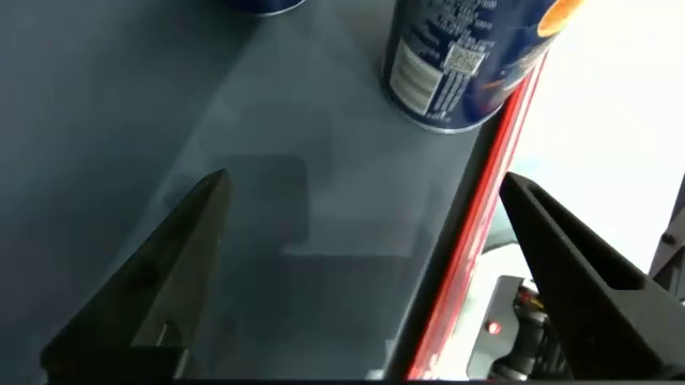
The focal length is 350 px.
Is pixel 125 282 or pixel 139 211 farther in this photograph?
pixel 139 211

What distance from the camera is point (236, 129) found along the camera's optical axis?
18.5 centimetres

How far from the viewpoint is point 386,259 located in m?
0.165

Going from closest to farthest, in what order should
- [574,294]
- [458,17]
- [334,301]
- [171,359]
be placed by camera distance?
[171,359] → [574,294] → [458,17] → [334,301]

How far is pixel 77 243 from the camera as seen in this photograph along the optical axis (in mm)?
171

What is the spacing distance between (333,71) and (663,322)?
0.169 m

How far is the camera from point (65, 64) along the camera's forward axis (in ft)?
0.655

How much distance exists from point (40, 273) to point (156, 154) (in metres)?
0.078

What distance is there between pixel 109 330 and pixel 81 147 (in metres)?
0.161

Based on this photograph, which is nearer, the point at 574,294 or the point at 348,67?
the point at 574,294

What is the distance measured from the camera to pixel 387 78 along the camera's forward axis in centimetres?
17.9

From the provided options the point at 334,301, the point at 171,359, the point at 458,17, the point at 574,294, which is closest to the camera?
the point at 171,359

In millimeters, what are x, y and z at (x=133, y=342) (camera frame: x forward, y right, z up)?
(65, -39, -27)

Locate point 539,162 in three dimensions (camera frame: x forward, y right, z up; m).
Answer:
(0.186, 0.105, 0.019)

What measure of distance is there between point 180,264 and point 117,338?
21mm

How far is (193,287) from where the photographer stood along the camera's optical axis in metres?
0.091

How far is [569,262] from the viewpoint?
0.089 metres

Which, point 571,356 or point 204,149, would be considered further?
point 204,149

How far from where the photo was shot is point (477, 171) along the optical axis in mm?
179

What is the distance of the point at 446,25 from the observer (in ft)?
0.391

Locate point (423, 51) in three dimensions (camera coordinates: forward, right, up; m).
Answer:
(0.137, 0.032, 0.058)

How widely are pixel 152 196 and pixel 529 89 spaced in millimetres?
205

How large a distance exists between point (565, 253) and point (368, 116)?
120mm
